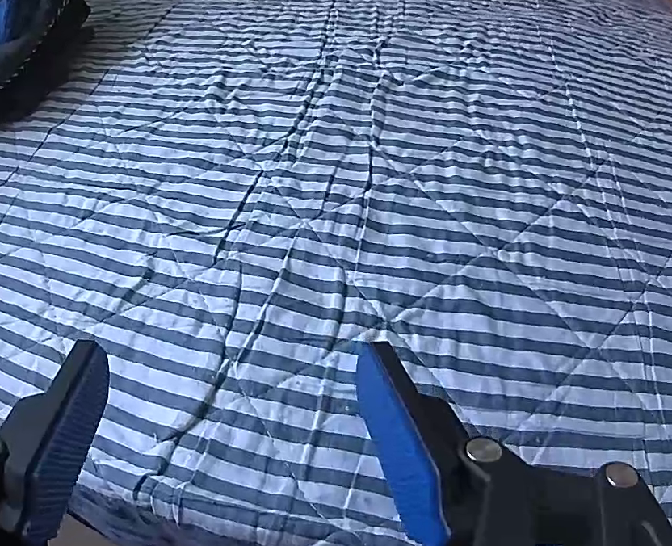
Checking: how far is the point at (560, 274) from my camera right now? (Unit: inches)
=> 13.4
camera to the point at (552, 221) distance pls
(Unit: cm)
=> 37.2
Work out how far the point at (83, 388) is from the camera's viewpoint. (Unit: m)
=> 0.098
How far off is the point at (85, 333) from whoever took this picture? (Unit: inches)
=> 12.0
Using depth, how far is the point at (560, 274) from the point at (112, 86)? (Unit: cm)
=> 50.3
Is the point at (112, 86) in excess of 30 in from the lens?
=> No
